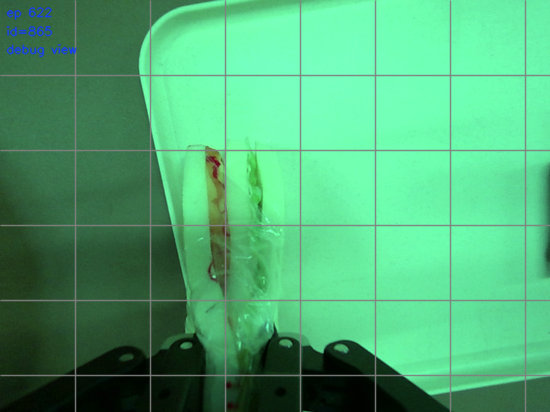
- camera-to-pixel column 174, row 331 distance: 23.2cm
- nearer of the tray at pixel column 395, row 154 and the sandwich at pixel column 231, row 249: the sandwich
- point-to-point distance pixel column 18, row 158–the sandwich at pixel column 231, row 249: 17.4cm
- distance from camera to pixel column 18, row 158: 21.2cm
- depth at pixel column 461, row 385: 23.4cm
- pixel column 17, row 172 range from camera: 21.4cm
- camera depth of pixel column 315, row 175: 21.4cm
